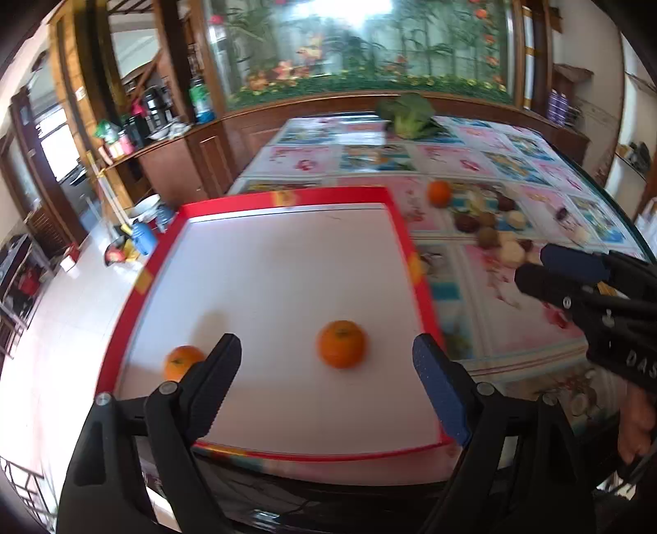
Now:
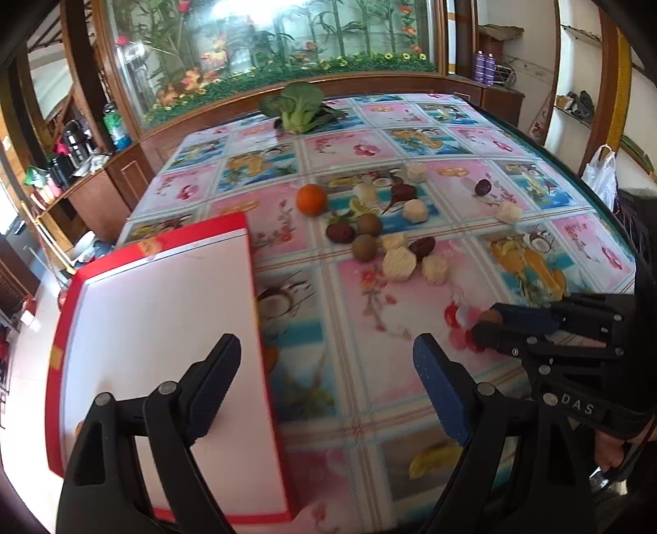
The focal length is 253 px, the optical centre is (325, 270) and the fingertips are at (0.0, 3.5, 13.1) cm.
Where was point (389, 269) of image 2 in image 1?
[506, 255]
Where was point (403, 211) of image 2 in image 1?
[507, 218]
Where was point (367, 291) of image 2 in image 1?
[488, 270]
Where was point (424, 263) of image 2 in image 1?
[529, 257]
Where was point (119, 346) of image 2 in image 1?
[238, 281]
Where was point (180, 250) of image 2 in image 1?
[315, 208]
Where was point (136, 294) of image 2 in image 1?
[261, 238]
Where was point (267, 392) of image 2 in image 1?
[424, 328]
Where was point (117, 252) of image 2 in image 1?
[238, 197]
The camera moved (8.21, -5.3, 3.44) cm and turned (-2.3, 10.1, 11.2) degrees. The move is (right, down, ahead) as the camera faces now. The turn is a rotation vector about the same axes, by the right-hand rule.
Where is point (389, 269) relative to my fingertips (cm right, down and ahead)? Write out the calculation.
Same point in image 1: (506, 255)
Lens distortion: too large to triangulate
Depth ≈ 19.3 cm
Right of the camera = (x - centre x) · depth / focal length = (389 - 325) · 19.3 / 253 = 4.9 cm
Down from the camera = (y - centre y) · depth / focal length = (269 - 270) · 19.3 / 253 = -0.1 cm
From the fingertips = (right, down, depth) - fingertips = (4.9, -0.1, 19.3) - (0.0, 3.5, 13.1) = (4.9, -3.6, 6.2) cm
Would the fingertips close on that exact spot? no
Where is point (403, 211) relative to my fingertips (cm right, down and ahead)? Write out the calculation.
Same point in image 1: (507, 218)
Lens distortion: too large to triangulate
Depth ≈ 24.1 cm
Right of the camera ≈ 7.9 cm
Down from the camera ≈ -6.0 cm
From the fingertips = (right, down, depth) - fingertips = (7.9, -6.0, 24.1) - (0.0, 3.5, 13.1) = (7.9, -9.5, 11.0) cm
Would the fingertips close on that exact spot? no
